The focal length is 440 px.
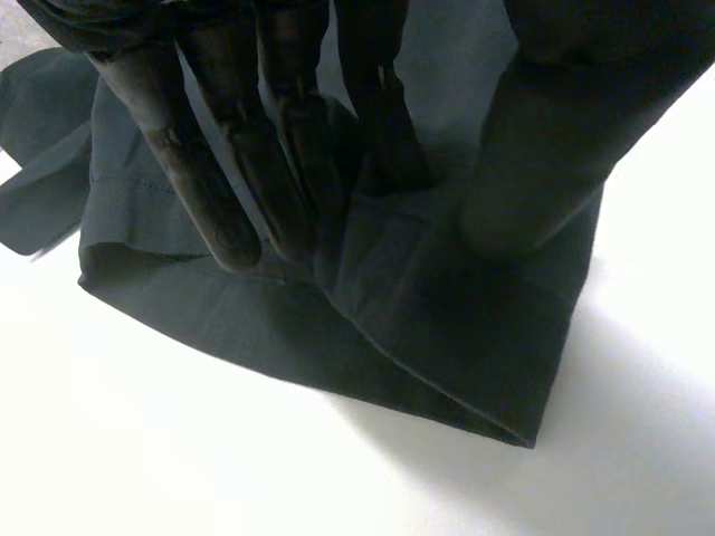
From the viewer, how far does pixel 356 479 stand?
0.233 metres

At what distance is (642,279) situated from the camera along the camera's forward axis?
251mm

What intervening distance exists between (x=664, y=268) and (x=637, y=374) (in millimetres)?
69

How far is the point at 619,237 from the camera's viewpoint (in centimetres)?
27.0

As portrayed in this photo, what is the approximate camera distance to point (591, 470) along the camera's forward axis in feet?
0.685

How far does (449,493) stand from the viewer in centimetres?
21.9

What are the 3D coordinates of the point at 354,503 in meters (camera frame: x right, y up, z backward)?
(-0.002, -0.121, -0.227)

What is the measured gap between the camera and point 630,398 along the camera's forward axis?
22.1 cm

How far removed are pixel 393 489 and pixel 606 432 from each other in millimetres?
110

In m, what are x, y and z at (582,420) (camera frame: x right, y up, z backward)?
(0.114, -0.076, -0.221)

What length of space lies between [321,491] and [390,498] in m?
0.038

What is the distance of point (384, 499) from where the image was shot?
0.225m

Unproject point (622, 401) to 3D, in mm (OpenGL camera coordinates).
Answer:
(134, -66, -221)

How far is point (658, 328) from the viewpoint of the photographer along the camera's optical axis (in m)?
0.235

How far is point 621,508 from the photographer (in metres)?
0.198
